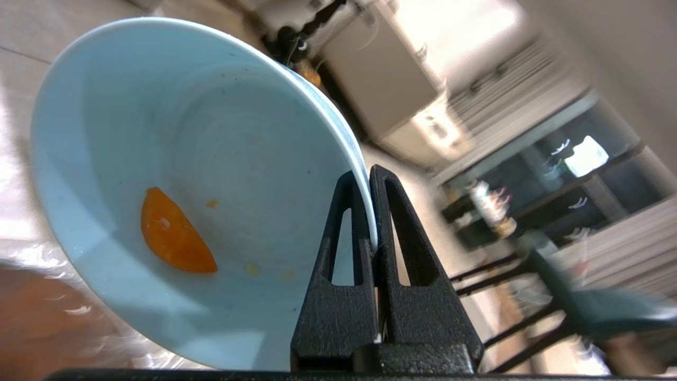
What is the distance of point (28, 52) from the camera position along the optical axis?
70.9 centimetres
